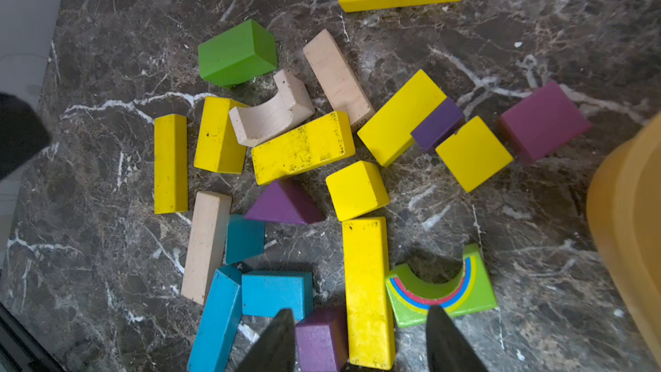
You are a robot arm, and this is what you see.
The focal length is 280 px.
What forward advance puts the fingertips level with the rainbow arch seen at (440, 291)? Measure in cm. roughly 5.6 cm
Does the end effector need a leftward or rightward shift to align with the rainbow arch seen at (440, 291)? right
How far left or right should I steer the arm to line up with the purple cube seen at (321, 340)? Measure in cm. left: 2.6 cm
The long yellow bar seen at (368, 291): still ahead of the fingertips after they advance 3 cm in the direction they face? yep
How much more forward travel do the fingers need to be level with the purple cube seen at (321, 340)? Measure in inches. roughly 2.0 in
